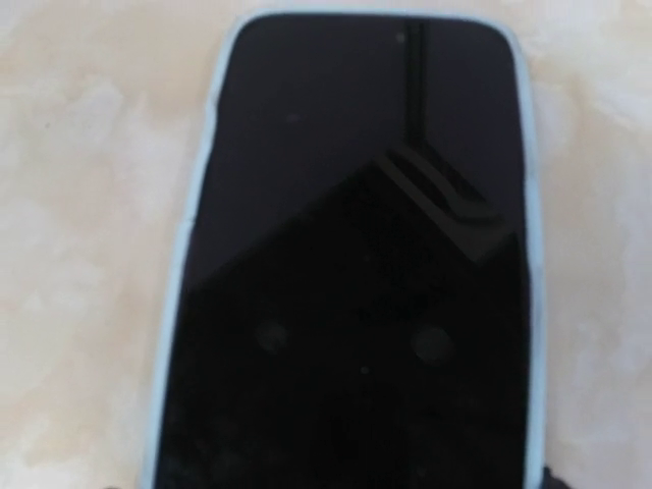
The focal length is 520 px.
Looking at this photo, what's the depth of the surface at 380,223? It's about 10.6 centimeters away.
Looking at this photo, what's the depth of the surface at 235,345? It's about 10.0 centimeters away.
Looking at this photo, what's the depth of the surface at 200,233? It's about 11.0 centimeters away.
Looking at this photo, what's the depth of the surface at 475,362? It's about 9.7 centimeters away.
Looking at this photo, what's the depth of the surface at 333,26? It's about 12.5 centimeters away.
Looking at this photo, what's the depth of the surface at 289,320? It's about 10.1 centimeters away.
